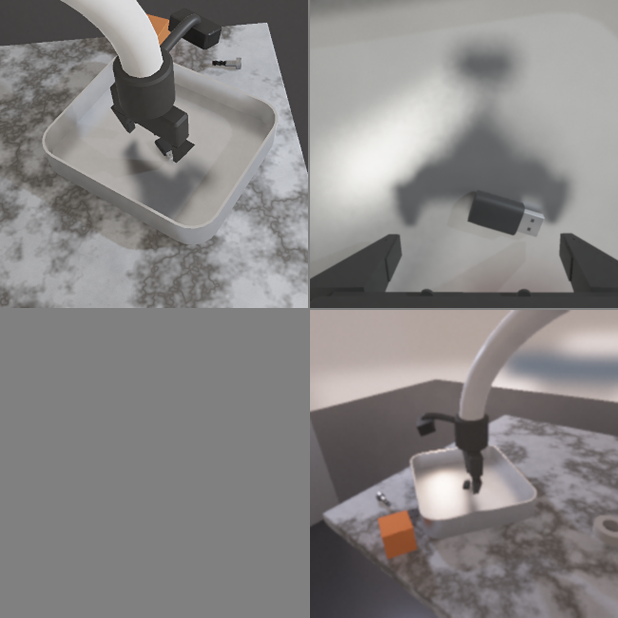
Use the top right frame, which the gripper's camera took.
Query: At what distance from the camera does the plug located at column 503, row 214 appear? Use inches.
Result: 6.1 in
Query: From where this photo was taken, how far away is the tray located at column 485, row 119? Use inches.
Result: 6.0 in
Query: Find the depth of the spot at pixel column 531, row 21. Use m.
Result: 0.139 m
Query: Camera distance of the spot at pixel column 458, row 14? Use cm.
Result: 14.1 cm
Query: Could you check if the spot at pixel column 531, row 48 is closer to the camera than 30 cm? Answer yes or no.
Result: yes
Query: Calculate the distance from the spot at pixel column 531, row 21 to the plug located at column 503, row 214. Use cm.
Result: 9.4 cm
